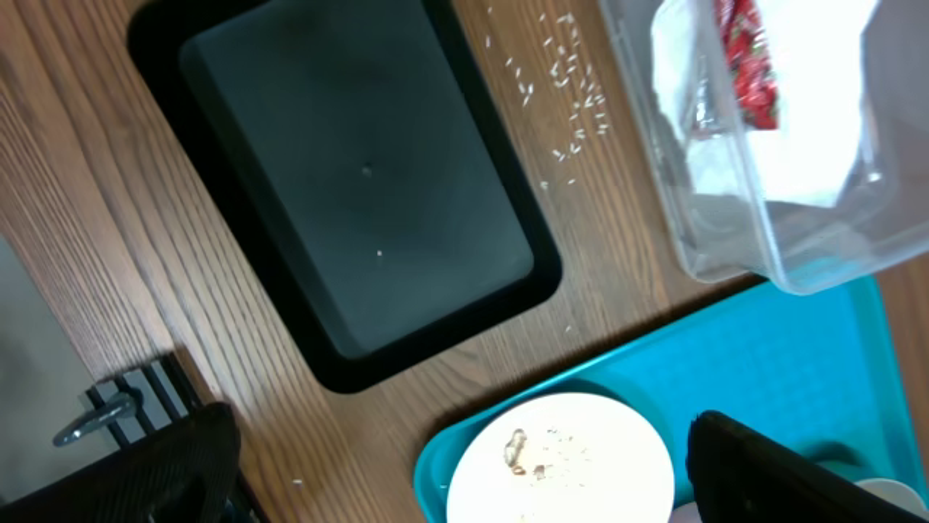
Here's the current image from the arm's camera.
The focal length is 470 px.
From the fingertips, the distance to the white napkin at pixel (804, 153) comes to 0.368 m.
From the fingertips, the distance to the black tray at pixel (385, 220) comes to 0.262 m.
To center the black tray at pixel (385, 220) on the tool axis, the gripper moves 0.059 m to the left and 0.051 m down.
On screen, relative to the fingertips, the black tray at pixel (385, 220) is higher.
